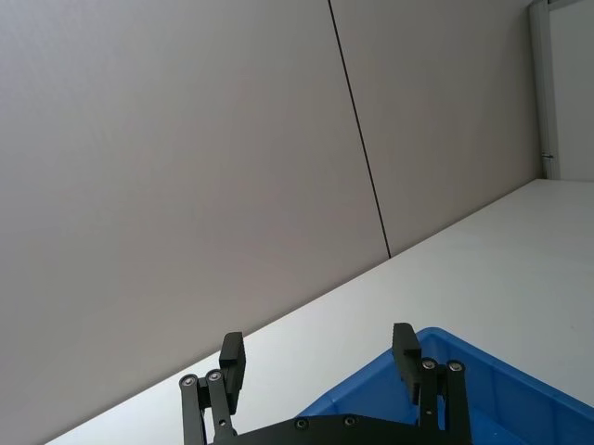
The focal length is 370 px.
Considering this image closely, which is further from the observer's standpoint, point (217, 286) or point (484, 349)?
point (217, 286)

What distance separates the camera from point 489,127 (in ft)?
2.33

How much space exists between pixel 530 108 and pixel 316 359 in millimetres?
678

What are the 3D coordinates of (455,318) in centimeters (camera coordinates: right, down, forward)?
(19.8, 12.8, 45.9)

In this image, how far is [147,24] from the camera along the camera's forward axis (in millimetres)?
437

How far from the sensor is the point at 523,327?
0.41 m

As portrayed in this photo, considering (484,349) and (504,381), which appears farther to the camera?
(484,349)

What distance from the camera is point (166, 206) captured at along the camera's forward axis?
47.5cm

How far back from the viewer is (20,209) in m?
0.41

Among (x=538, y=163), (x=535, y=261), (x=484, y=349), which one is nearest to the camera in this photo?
(x=484, y=349)

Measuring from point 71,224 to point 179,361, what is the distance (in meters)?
0.23

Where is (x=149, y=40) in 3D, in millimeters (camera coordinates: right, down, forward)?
(-181, -215, 441)

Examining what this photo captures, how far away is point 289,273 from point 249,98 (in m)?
0.27

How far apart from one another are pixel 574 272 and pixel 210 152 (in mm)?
509

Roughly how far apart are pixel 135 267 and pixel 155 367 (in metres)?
0.15

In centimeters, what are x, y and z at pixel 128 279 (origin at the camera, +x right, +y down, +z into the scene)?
(-21.8, 8.0, 46.6)

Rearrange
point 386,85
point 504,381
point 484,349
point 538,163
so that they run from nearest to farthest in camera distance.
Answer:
point 504,381 < point 484,349 < point 386,85 < point 538,163

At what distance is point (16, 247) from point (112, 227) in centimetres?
10.0

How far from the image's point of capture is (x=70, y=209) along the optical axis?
0.43 m

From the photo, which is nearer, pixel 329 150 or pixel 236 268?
pixel 236 268

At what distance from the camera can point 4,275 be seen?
40.4cm

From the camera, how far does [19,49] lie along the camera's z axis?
0.39m

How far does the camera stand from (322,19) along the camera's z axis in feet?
1.75
